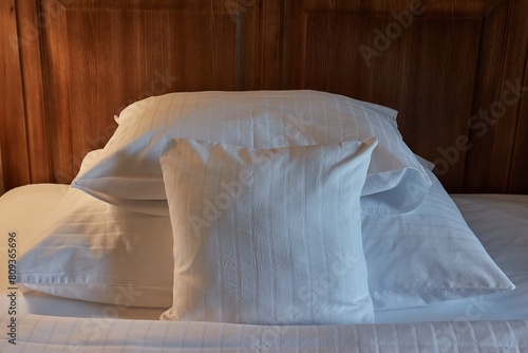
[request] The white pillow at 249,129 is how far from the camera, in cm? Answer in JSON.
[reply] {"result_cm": 201.6}
